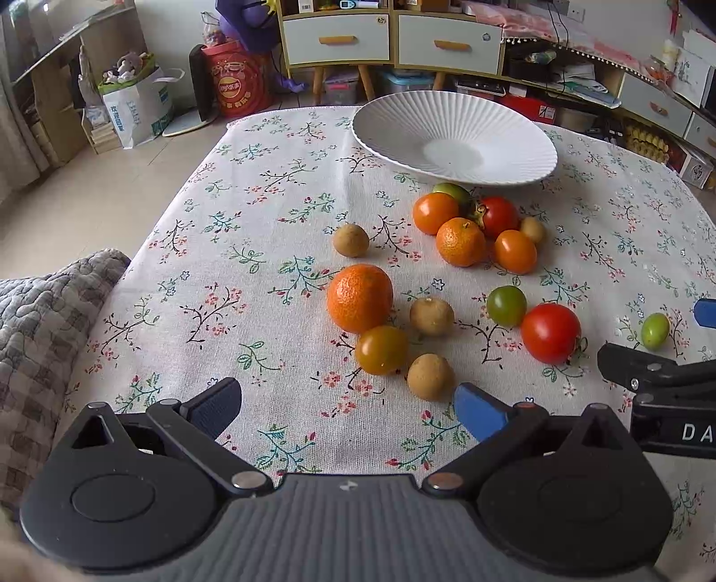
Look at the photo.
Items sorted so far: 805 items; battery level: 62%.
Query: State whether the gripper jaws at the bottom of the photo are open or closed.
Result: Open
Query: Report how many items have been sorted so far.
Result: So far, 805 items have been sorted.
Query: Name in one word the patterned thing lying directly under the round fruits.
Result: Tablecloth
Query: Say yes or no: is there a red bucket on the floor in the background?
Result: Yes, there is.
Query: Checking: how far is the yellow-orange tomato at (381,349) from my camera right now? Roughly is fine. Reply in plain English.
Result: 0.18 meters, roughly.
